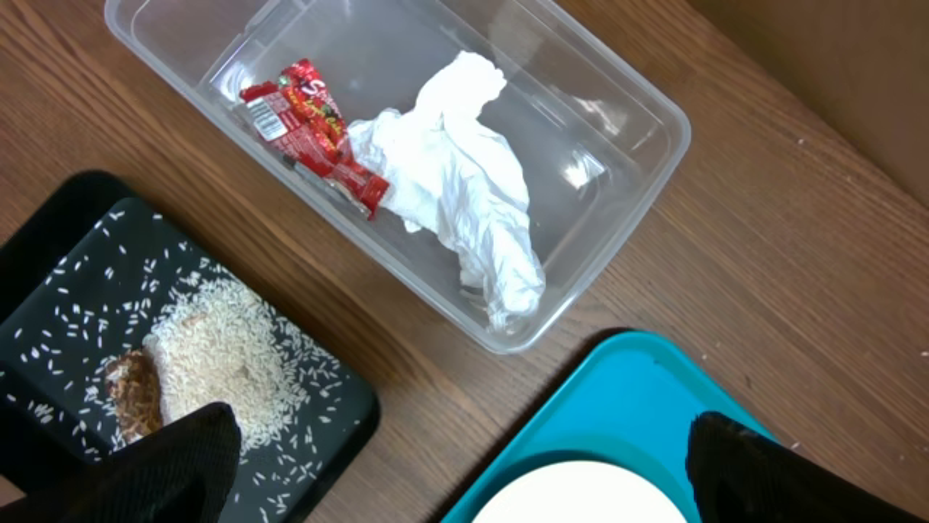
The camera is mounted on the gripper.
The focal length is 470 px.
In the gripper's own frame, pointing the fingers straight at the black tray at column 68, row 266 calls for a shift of 29.5 cm left and 8.2 cm down.
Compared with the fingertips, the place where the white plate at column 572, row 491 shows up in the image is lower.
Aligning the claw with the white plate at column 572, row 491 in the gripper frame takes 8.1 cm right and 24.2 cm down.
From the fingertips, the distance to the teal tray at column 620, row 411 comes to 31.4 cm.
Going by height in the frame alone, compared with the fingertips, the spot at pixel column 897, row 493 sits lower.
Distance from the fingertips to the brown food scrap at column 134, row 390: 32.8 cm.
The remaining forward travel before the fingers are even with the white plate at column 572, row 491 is 17.5 cm.
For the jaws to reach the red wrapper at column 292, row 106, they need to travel 13.0 cm left, 2.3 cm up and 29.4 cm forward.
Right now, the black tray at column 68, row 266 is 38.8 cm from the gripper tips.
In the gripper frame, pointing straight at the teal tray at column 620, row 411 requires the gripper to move down.
